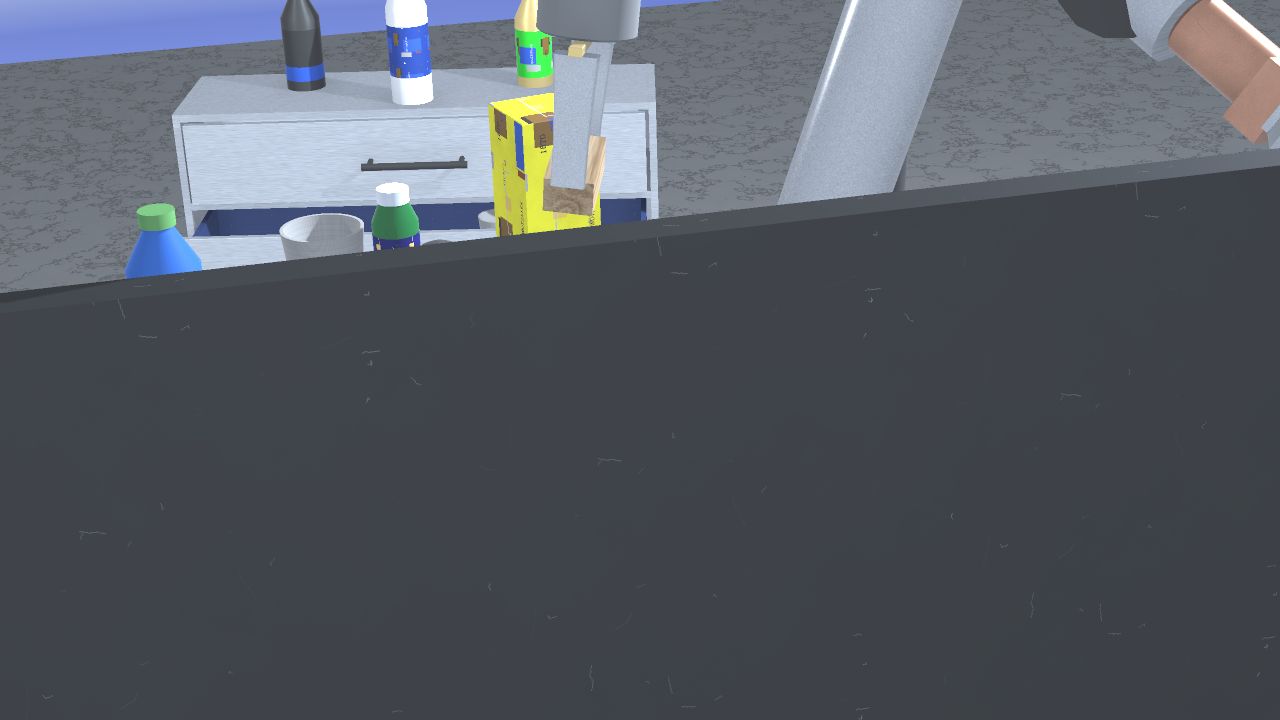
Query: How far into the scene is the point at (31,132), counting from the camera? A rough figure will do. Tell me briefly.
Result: 5.0 metres from the camera.
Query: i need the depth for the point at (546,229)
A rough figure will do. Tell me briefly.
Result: 1.6 metres from the camera.
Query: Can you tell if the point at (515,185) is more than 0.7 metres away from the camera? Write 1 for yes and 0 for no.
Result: 1
